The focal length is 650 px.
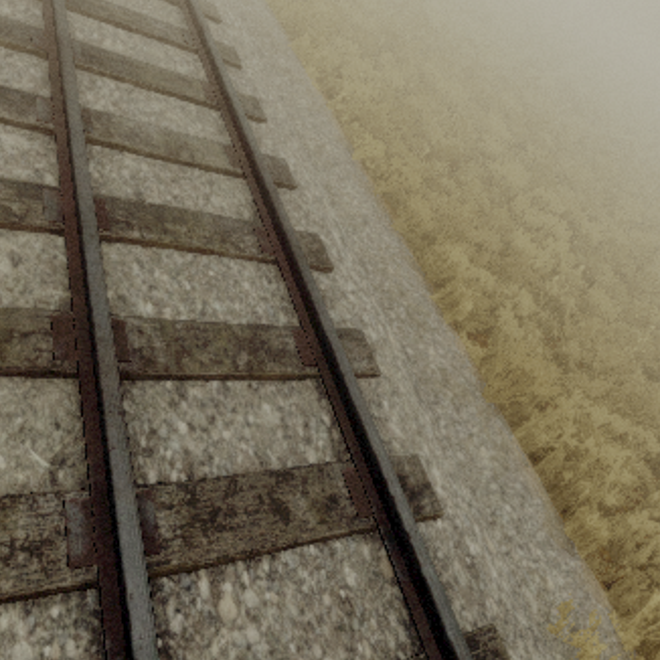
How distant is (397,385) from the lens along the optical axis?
5.04 m

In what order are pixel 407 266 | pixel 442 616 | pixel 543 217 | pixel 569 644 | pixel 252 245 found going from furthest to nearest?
pixel 543 217 > pixel 407 266 > pixel 252 245 > pixel 569 644 > pixel 442 616

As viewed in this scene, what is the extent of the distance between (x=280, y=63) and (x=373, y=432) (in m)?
6.01

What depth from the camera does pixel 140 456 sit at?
367 cm

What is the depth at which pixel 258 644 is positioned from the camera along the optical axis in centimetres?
337

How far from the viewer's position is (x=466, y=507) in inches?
183

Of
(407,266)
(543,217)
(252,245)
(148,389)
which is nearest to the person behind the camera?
(148,389)

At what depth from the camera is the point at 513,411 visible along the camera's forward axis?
21.0 ft

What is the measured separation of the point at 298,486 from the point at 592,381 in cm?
446

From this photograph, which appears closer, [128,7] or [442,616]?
[442,616]

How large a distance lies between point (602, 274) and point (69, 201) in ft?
27.2

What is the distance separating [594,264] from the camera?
10.0 m

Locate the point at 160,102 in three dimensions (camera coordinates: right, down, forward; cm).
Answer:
(-155, -214, 598)

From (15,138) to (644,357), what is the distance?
7.67m

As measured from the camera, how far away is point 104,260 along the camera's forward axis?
173 inches

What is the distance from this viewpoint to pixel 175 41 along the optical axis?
681 cm

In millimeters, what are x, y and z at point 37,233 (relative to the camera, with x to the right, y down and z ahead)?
(-1789, -639, 4259)

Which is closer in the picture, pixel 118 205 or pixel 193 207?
pixel 118 205

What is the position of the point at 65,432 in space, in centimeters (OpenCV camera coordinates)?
(-127, 46, 356)

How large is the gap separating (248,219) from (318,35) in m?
5.77

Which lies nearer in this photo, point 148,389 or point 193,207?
point 148,389

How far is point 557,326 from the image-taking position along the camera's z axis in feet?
27.1

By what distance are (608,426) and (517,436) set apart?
1669mm
